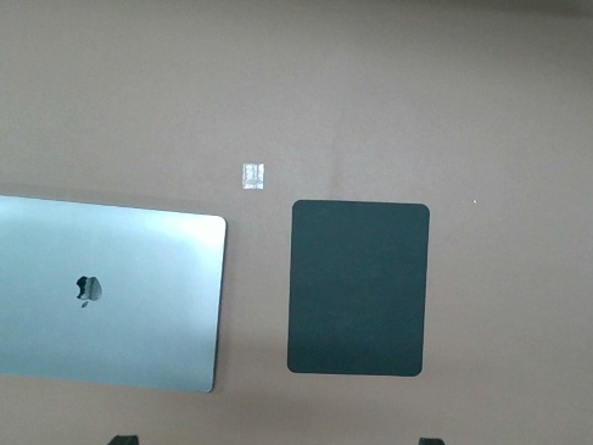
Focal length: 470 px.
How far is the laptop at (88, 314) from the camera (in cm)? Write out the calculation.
Physical size ≈ 20.8 cm
Edges: (82, 379), (99, 205)
Size in the image = √((99 - 82)² + (379 - 205)²) = 175 px
Distance from the camera = focal length × physical size / size in the image = 470 × 20.8 / 175 = 55.9 cm
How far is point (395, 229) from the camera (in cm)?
56.3
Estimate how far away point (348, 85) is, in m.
0.554
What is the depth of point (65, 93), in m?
0.551
